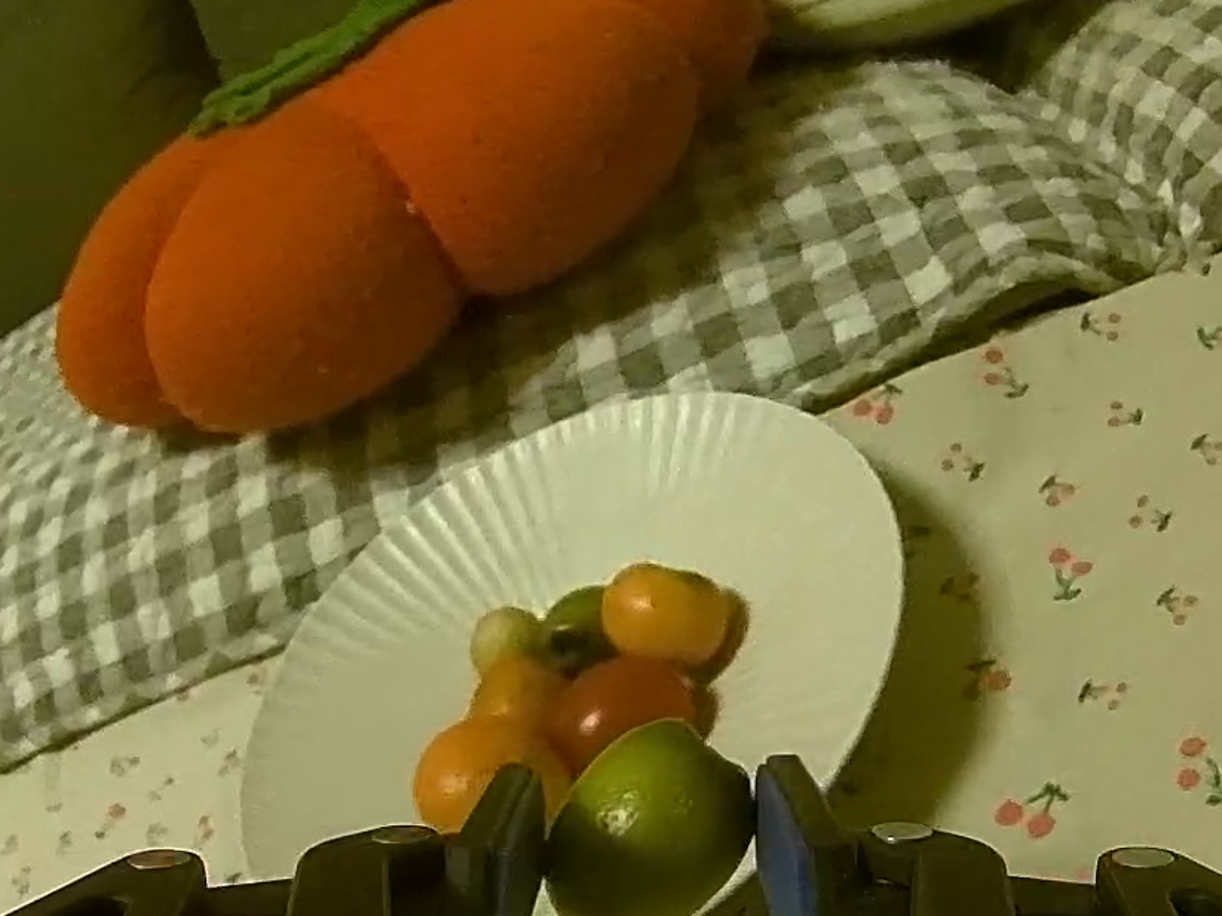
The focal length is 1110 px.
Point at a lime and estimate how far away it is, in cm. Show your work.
Position in the image: (648, 832)
Opposite edges: (582, 774), (708, 900)
Apparent size = √((708 − 582)² + (900 − 774)²) = 178 px
Physical size ≈ 2.2 cm
Depth = focal length × physical size / apparent size = 1110 × 2.2 / 178 = 13.7 cm
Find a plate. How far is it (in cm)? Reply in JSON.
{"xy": [801, 518], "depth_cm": 31.6}
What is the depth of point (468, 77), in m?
0.38
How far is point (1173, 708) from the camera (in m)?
0.25
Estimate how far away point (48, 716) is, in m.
0.45
